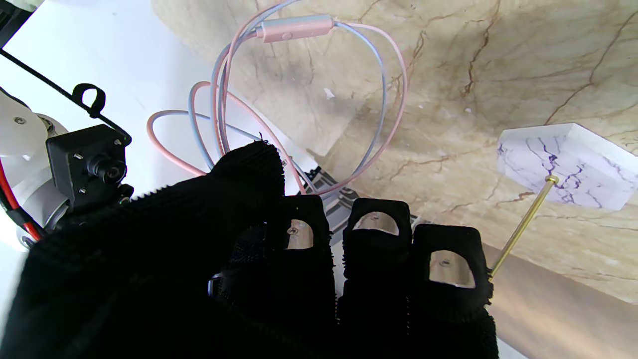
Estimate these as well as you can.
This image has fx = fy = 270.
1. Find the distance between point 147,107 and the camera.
1356mm.
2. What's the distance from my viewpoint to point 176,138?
Depth: 1445mm.
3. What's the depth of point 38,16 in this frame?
I'd estimate 1075mm.
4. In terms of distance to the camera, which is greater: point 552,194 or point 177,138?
I'd go with point 177,138.
